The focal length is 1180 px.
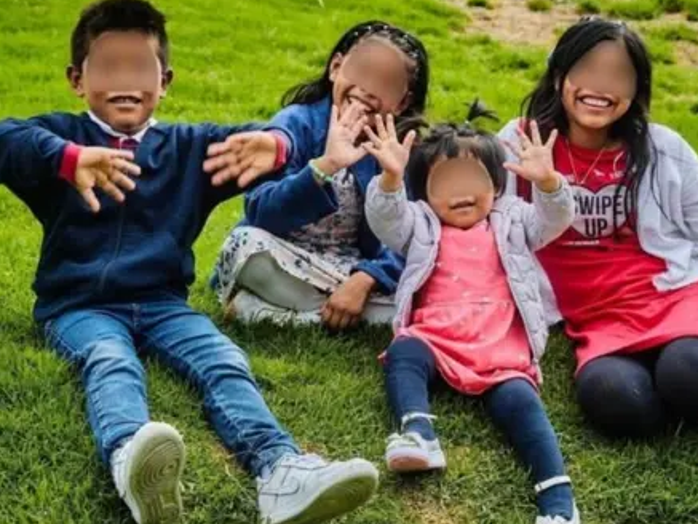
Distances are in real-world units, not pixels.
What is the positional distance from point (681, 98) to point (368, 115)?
545cm

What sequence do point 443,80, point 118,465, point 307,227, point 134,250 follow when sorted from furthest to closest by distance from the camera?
1. point 443,80
2. point 307,227
3. point 134,250
4. point 118,465

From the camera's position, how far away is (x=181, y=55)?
30.3ft

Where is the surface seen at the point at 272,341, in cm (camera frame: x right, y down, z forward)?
(-28, 29, 435)

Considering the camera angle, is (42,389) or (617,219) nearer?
(42,389)

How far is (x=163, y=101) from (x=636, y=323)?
4597 millimetres

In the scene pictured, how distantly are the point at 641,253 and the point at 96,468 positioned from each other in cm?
212

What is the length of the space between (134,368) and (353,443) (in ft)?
2.34

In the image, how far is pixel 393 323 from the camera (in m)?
4.21

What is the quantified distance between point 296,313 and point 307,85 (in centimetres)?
97

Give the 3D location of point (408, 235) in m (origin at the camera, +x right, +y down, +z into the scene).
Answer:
(0.21, -0.09, 4.12)

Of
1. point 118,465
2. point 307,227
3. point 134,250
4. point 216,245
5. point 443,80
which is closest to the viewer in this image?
point 118,465

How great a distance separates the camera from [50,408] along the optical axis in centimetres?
356

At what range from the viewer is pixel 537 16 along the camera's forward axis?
38.3 ft

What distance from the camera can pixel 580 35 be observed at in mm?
4296

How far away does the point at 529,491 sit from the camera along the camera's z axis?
3.51m

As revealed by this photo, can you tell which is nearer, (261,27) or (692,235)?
(692,235)

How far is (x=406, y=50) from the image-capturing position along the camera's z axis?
14.7ft

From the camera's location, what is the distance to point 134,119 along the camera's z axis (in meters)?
3.88

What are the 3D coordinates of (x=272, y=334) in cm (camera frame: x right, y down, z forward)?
(-28, 27, 439)

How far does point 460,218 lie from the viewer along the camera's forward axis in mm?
4227

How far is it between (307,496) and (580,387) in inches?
50.5

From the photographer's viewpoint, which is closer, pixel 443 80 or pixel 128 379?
pixel 128 379
